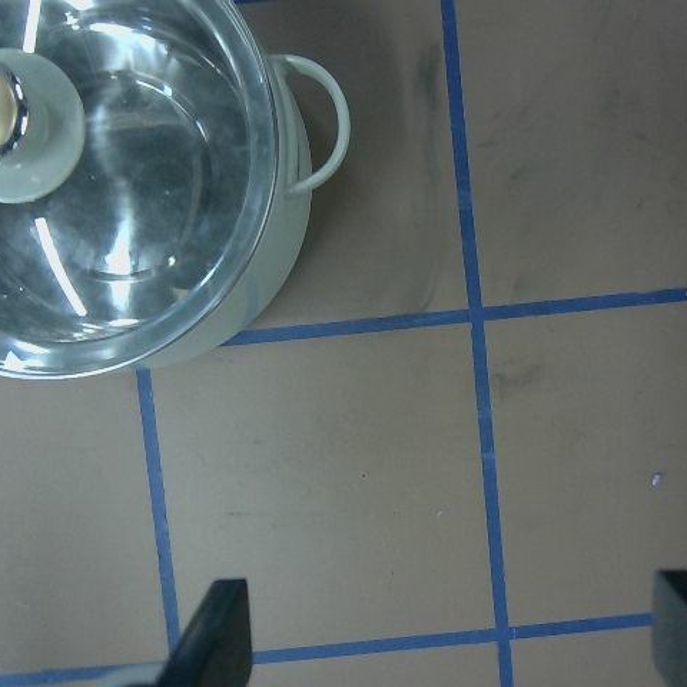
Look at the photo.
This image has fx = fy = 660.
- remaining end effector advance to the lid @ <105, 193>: 0.247 m
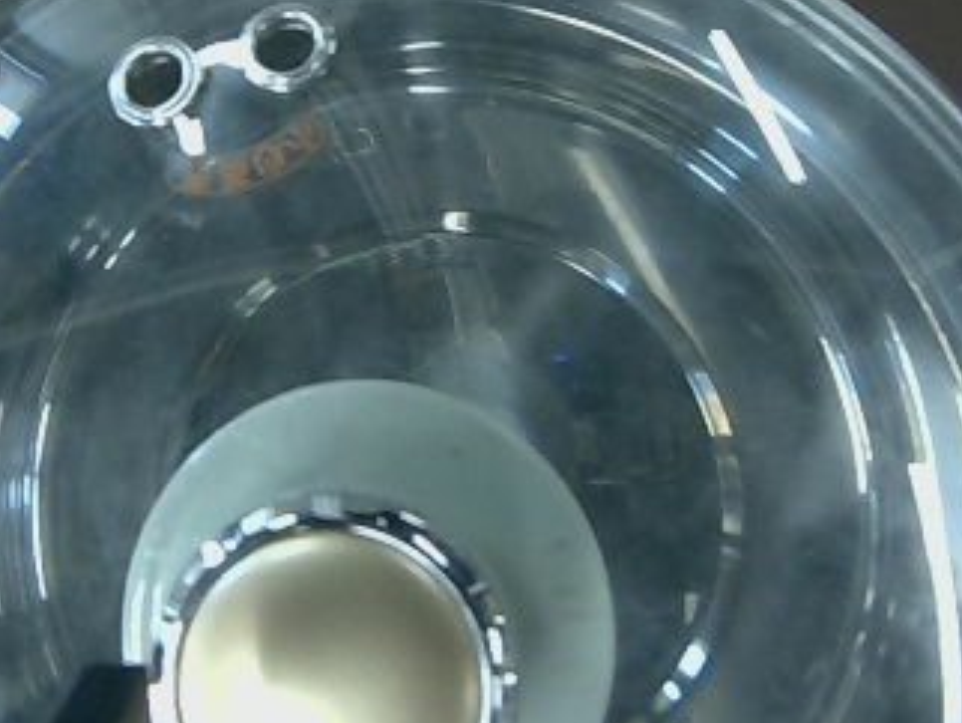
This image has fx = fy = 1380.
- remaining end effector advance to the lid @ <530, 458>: 0.037 m
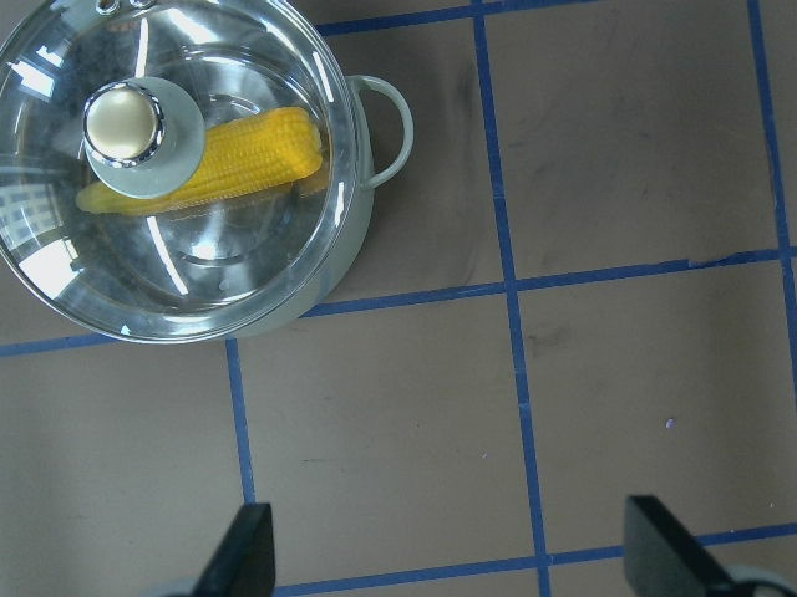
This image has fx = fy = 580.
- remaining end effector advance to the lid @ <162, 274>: 0.261 m
